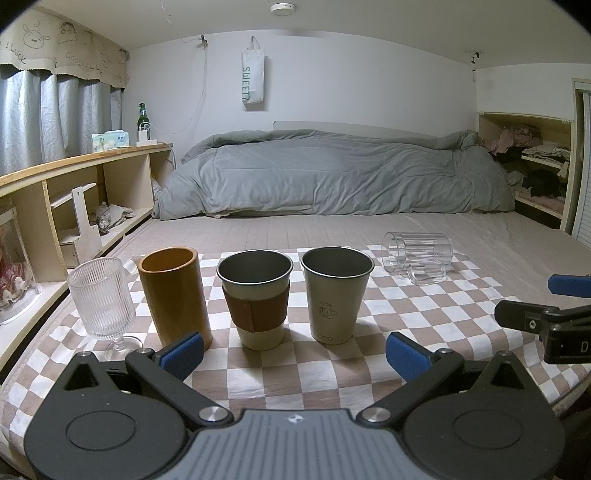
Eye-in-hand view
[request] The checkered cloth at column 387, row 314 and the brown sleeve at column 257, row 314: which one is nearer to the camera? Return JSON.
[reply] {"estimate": "brown sleeve"}
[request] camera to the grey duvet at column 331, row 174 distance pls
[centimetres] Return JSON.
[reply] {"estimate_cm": 115.2}
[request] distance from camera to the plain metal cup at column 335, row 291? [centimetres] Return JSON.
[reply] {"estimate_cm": 29.1}
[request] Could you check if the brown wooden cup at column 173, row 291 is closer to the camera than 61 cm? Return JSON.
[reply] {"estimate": true}
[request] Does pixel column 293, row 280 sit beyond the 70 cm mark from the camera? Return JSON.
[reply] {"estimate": false}
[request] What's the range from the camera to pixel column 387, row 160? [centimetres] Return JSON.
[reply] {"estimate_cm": 126.4}
